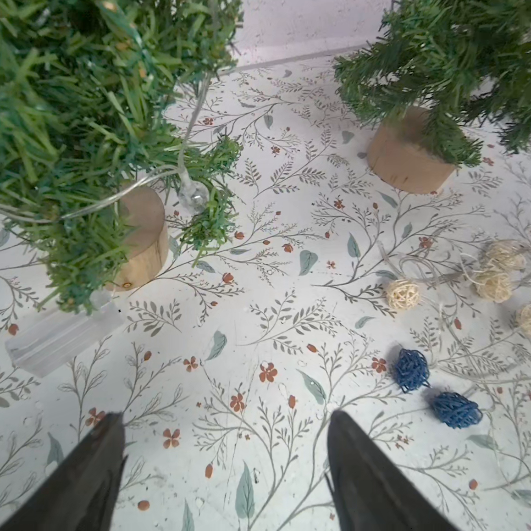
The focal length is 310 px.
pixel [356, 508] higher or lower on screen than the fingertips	lower
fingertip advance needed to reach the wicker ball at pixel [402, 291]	20 centimetres
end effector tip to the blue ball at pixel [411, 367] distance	24 centimetres
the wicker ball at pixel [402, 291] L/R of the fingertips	right
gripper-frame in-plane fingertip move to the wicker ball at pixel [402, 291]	right: 17 centimetres and down: 8 centimetres
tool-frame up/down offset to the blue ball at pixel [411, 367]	down: 12 centimetres
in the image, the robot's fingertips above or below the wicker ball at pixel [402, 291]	below
